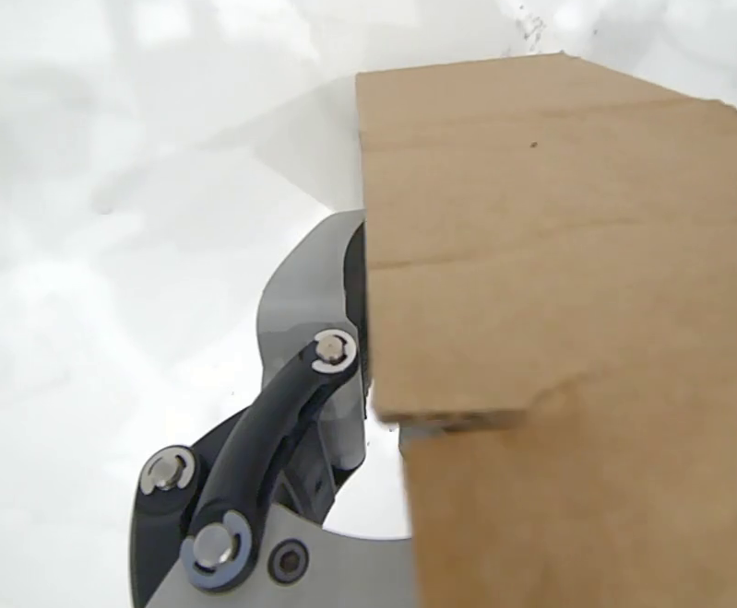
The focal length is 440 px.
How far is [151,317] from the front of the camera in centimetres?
20.3

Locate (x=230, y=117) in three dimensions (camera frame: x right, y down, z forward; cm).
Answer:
(-5.3, -7.1, 16.2)

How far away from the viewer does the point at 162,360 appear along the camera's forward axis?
219 millimetres

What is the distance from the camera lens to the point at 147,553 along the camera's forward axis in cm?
6.6

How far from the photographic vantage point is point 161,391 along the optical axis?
231 millimetres

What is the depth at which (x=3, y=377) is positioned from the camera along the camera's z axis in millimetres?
198

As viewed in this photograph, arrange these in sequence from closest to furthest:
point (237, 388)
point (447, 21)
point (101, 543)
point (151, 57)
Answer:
point (151, 57)
point (447, 21)
point (237, 388)
point (101, 543)

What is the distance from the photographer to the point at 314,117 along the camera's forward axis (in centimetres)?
17.1

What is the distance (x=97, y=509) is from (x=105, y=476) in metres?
0.031

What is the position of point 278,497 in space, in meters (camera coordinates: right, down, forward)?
(-0.014, 0.031, 0.073)

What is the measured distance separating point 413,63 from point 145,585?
18.0cm

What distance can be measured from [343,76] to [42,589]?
1.222ft

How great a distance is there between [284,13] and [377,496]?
1.090ft

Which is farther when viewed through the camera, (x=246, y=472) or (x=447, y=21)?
(x=447, y=21)

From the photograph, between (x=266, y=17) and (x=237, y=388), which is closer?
(x=266, y=17)

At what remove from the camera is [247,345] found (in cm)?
23.0

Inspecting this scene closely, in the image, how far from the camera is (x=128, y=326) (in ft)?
0.664

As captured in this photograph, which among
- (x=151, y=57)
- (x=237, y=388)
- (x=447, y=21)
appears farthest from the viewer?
(x=237, y=388)

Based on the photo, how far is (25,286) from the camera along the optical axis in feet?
0.579

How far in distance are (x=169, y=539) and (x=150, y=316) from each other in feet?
0.513

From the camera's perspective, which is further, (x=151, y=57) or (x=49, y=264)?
(x=49, y=264)

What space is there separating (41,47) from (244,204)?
0.086m

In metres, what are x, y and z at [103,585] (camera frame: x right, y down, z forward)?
(-0.183, 0.195, 0.317)
